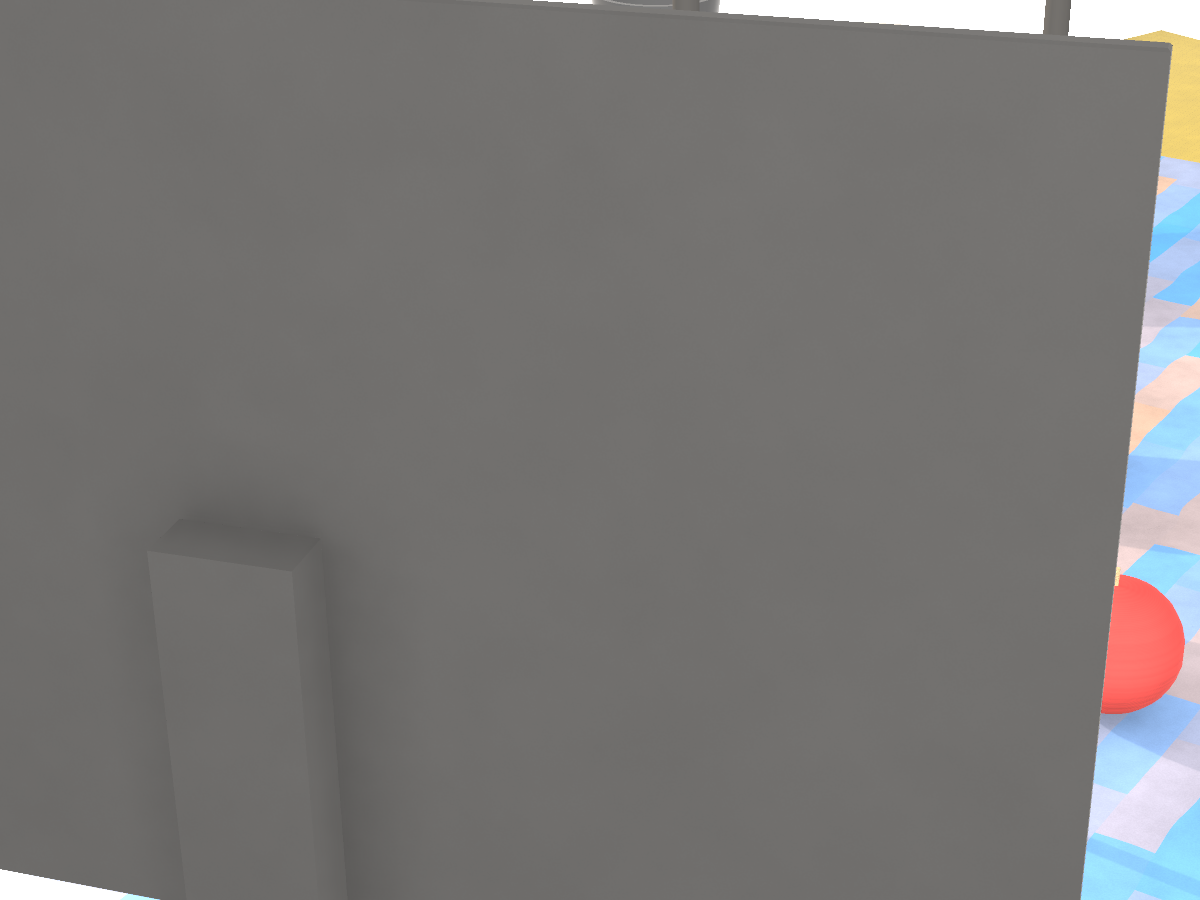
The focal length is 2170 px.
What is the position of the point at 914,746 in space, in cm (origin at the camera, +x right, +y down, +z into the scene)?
(10.6, 10.0, 73.2)

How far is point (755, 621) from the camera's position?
729 mm

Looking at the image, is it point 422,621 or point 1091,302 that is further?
point 422,621

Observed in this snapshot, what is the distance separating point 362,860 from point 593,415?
0.719 ft

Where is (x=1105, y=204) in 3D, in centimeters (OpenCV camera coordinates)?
(14.8, -7.2, 63.4)

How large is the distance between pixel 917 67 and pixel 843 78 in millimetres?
22

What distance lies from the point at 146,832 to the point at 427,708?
14.5 cm

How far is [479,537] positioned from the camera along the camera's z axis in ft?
2.452

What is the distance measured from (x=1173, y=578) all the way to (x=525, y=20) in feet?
2.522

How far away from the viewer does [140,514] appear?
78.6cm

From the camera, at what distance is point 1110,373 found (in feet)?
2.152

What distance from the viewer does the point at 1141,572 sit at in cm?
131.2

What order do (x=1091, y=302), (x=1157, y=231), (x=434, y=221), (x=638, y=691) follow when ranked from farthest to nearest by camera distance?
(x=1157, y=231), (x=638, y=691), (x=434, y=221), (x=1091, y=302)

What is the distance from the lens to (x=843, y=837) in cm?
75.6

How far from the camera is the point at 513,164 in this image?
68.4 centimetres

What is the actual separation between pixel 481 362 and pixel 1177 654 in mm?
564

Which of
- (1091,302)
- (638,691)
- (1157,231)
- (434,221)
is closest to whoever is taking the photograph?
(1091,302)

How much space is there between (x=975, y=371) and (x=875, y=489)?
0.175 ft

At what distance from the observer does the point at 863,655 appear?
2.371 feet

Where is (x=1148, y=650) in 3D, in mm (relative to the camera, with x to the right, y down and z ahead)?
(286, 105, 1131)

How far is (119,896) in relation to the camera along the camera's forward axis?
103.5 cm

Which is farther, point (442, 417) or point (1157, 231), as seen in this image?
point (1157, 231)

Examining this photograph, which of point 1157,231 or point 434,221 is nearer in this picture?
point 434,221
